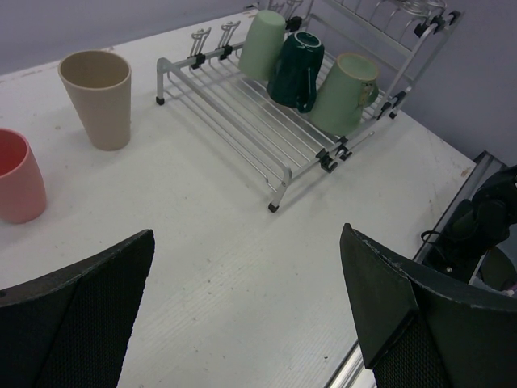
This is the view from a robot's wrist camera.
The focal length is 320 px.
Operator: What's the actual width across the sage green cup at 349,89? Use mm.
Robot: 84
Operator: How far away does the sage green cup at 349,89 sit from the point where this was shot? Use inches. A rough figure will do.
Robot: 20
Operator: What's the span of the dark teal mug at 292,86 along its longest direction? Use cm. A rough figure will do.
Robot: 12
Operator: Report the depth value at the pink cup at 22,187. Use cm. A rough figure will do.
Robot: 35
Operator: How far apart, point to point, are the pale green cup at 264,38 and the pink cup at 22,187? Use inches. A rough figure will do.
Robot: 17
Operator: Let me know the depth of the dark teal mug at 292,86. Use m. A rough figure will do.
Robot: 0.55
